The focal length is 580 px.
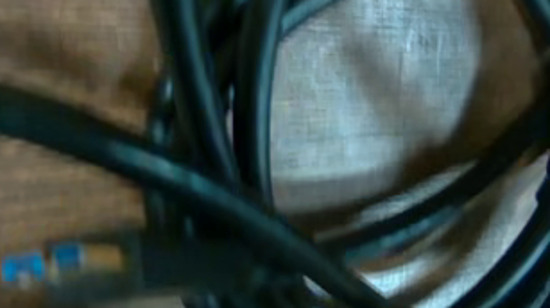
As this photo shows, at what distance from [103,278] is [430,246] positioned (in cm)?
7.5

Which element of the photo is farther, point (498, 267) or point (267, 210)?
point (498, 267)

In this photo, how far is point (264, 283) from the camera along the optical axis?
0.095m

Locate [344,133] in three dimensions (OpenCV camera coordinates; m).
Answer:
(0.014, -0.004, 0.116)

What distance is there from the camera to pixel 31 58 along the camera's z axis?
0.281 ft

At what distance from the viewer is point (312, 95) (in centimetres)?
11.0

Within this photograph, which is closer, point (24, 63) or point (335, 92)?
point (24, 63)

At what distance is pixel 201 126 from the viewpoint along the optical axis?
83 millimetres

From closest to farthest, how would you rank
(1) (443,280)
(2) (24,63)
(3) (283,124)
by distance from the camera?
1. (2) (24,63)
2. (3) (283,124)
3. (1) (443,280)

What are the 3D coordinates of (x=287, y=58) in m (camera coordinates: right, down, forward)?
(0.002, -0.017, 0.105)

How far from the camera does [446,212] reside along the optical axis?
127 mm

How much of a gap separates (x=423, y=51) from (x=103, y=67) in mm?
65

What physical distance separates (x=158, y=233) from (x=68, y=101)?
2.5cm

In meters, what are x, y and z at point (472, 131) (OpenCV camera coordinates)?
(0.045, -0.005, 0.132)

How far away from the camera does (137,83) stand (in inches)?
3.69

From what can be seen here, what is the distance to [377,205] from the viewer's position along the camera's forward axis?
12.4cm

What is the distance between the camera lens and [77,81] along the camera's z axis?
89mm

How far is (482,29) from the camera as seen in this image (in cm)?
12.5

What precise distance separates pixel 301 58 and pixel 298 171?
0.022 metres

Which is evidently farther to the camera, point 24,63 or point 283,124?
point 283,124

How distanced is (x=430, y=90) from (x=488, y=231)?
0.044 m

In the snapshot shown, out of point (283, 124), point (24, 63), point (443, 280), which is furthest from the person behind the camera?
point (443, 280)

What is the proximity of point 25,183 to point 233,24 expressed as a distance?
0.132ft
